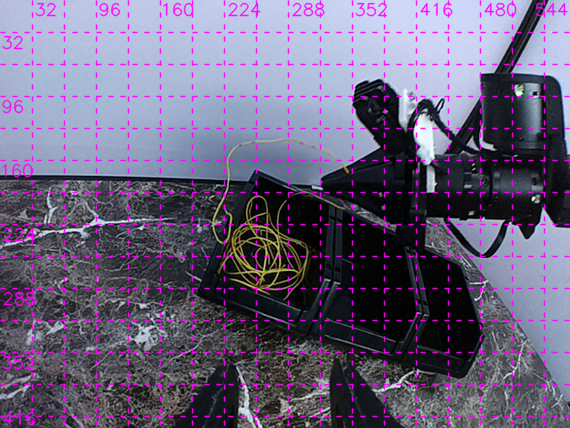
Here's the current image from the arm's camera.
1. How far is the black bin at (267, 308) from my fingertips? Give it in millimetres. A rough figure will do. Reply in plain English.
Distance from the fingertips to the black bin at (267, 308): 211 millimeters.
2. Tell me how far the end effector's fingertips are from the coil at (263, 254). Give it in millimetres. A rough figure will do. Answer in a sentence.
From the end effector fingertips to the coil at (263, 254) it is 303 millimeters.
